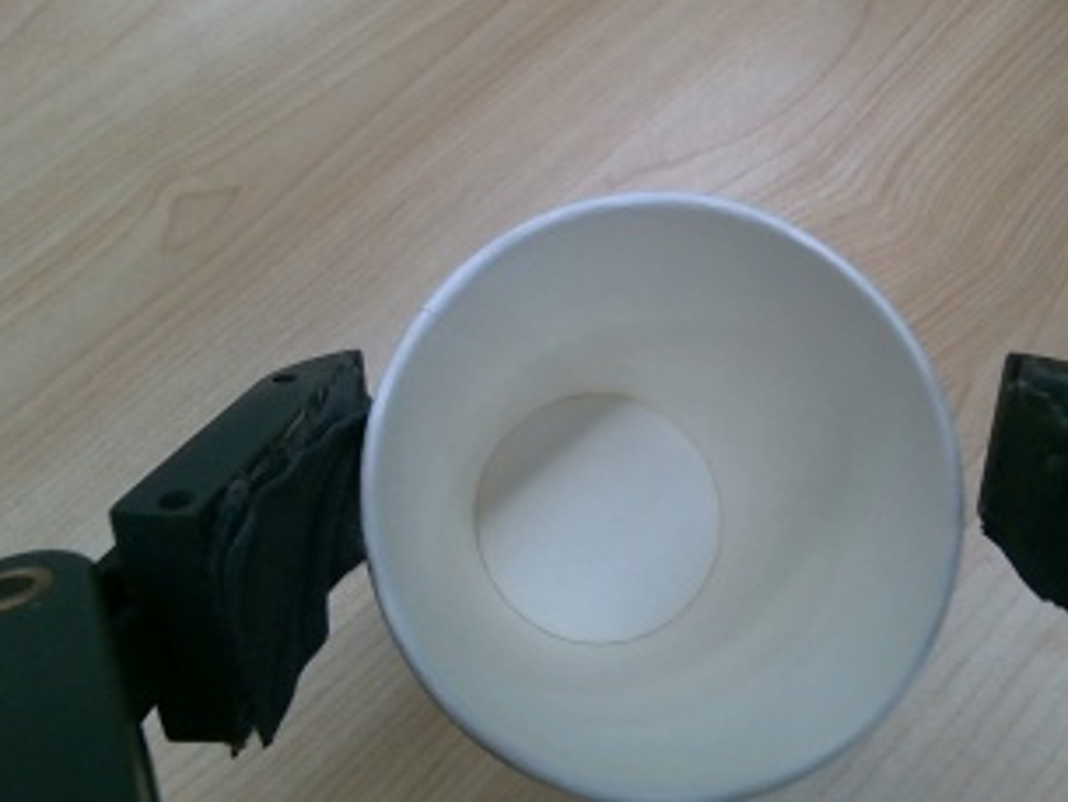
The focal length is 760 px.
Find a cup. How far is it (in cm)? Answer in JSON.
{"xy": [660, 478], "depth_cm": 16.5}
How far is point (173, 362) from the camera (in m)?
0.17
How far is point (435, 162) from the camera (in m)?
0.18
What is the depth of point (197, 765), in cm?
14.7
